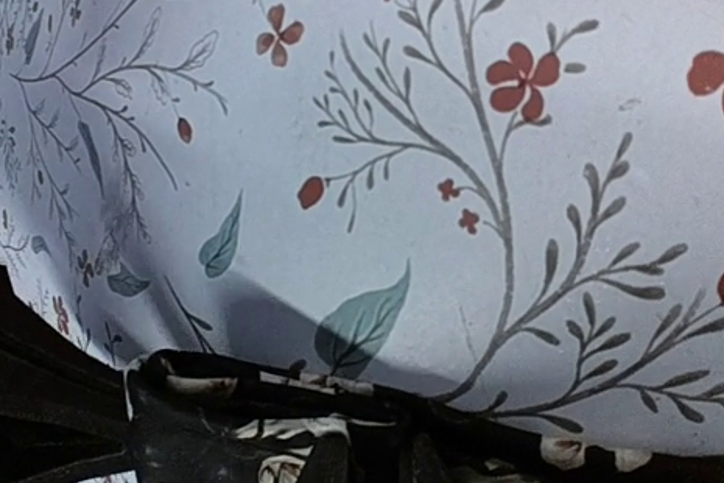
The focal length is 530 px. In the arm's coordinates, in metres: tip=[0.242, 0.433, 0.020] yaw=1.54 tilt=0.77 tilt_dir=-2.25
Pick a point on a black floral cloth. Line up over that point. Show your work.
Black floral cloth: at (265, 447)
Where the gripper would land: (398, 439)
Gap right in the image ≈ -0.015 m
Gap up in the image ≈ 0.003 m
Image right, in the arm's axes = (cos(yaw), sin(yaw)) = (cos(1.54), sin(1.54)) = (0.031, 1.000)
Image up, in the arm's axes = (-sin(yaw), cos(yaw)) = (-1.000, 0.031)
Move = gap right × image right + gap up × image up = -0.015 × (0.031, 1.000) + 0.003 × (-1.000, 0.031) = (-0.003, -0.015) m
New position = tip + move = (0.242, 0.433) + (-0.003, -0.015) = (0.239, 0.418) m
Length of the move = √((-0.003)² + (-0.015)²) = 0.015 m
Lined up to begin with (within 0.02 m)? 0.015 < 0.02, so yes
